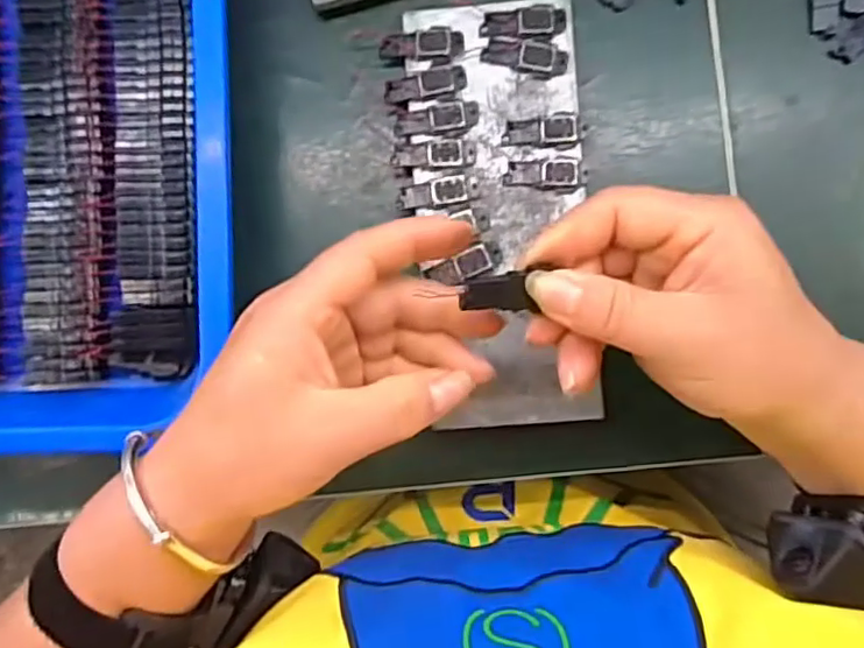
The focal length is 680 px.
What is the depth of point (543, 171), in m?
0.314
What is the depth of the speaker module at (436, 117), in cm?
32.0
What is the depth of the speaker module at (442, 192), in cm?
31.9
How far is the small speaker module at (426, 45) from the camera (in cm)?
32.3
